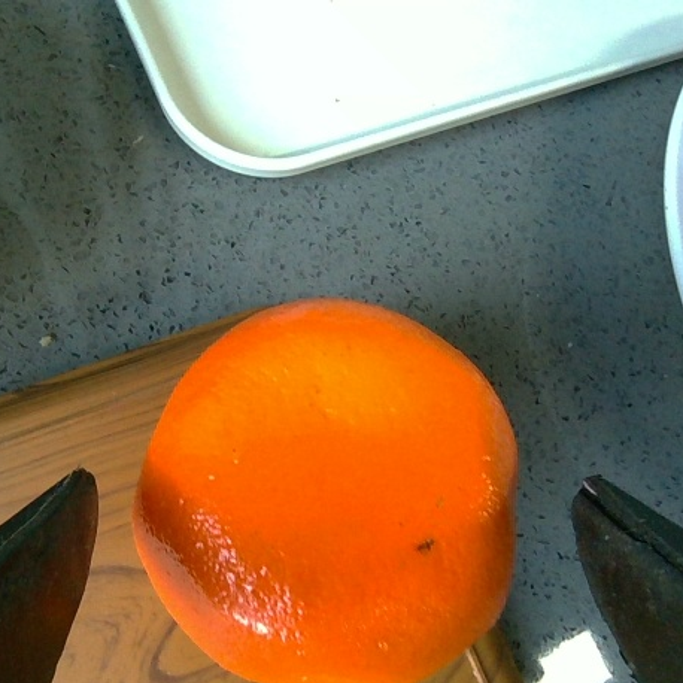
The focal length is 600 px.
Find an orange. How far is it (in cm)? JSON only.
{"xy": [325, 515], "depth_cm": 8.9}
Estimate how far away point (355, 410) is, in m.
0.094
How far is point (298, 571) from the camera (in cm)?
8.8
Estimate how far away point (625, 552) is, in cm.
8.7
